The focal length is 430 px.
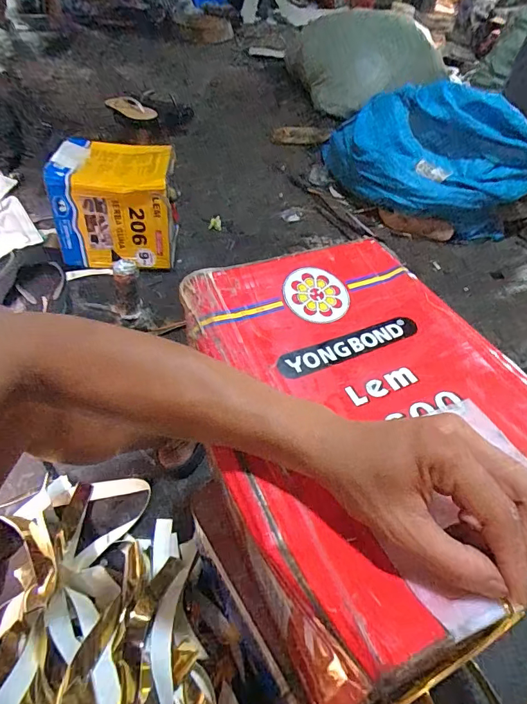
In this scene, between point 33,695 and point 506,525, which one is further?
point 33,695

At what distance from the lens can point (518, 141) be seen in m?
1.08

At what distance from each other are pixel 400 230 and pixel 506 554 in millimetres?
1229

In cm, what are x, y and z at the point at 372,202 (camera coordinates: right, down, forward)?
(33.3, -45.7, 131.8)

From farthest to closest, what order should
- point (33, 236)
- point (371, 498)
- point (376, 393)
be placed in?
point (33, 236) → point (376, 393) → point (371, 498)

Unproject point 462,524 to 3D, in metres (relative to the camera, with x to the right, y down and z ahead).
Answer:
(0.117, 0.101, 0.253)

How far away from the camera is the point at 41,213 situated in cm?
120.3

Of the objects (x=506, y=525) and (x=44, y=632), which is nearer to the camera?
(x=506, y=525)

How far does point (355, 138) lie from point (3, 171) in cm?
103.8

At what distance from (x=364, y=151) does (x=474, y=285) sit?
0.51m

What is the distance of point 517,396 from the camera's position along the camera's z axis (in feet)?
1.15

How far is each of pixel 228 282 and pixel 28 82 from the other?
2.13 m

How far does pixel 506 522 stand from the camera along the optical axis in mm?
217

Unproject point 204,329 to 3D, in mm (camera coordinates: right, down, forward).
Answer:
(-53, -20, 384)

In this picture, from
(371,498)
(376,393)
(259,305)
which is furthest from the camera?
(259,305)

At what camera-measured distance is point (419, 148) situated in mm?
1192

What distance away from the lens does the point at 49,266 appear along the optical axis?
102.7 cm

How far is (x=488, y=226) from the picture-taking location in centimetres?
126.7

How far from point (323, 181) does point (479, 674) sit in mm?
1310

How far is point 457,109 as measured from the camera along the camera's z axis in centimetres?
109.1

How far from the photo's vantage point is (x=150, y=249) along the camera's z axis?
40.03 inches

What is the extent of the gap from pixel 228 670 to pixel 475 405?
49.3 centimetres

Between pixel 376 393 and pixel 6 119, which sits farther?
pixel 6 119
